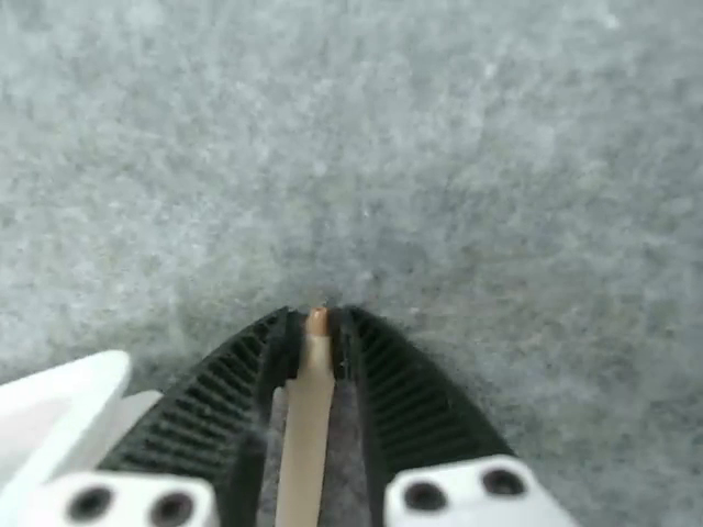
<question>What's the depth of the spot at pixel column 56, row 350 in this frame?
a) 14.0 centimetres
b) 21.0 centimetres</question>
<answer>a</answer>
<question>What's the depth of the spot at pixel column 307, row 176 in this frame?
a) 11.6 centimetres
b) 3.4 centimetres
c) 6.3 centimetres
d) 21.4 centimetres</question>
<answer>a</answer>
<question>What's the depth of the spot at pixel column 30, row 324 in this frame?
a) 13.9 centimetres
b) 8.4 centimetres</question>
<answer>a</answer>
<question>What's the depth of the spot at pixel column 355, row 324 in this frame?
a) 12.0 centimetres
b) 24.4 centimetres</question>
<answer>a</answer>
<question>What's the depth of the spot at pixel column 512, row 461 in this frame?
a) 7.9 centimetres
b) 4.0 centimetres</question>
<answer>a</answer>
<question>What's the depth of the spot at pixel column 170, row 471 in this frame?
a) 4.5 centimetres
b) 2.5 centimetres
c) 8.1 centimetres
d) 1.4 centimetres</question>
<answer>c</answer>
